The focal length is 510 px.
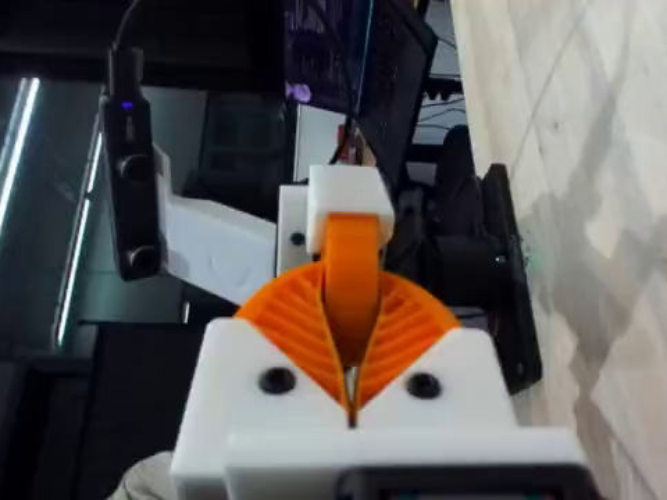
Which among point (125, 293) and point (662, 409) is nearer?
point (662, 409)

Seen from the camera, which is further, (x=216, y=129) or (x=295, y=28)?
(x=216, y=129)

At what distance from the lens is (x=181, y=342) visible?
6.211 ft

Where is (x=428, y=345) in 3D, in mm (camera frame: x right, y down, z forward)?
(29, 29, 155)

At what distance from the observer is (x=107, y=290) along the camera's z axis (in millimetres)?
2813

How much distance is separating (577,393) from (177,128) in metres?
3.085

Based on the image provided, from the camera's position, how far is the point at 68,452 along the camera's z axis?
83.49 inches

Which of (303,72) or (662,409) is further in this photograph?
(303,72)

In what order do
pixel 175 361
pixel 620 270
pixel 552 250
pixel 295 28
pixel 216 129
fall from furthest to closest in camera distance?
1. pixel 216 129
2. pixel 175 361
3. pixel 295 28
4. pixel 552 250
5. pixel 620 270

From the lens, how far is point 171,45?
9.855ft

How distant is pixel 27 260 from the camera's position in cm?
275.0

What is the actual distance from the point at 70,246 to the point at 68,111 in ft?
2.827

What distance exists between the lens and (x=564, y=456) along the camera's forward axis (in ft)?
0.350

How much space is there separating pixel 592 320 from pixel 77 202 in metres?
3.079

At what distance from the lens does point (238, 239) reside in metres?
0.311

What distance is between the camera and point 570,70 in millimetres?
354

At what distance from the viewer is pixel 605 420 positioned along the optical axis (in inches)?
11.76

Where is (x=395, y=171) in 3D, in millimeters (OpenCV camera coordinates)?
(128, -163, 1052)

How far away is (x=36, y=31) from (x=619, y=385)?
3535mm

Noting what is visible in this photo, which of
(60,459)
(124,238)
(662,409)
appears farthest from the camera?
(60,459)

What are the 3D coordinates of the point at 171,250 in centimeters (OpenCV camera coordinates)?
(-10.7, 0.0, 33.8)

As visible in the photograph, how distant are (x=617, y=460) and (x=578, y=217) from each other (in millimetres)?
149

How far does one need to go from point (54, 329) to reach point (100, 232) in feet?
1.914
